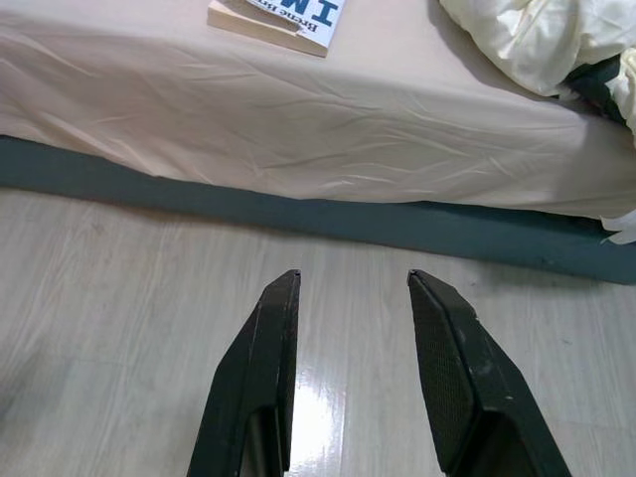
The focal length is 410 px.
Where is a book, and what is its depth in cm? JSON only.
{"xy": [301, 25], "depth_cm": 49.0}
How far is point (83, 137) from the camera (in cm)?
59.7
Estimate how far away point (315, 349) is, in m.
0.734
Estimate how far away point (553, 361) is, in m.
0.793
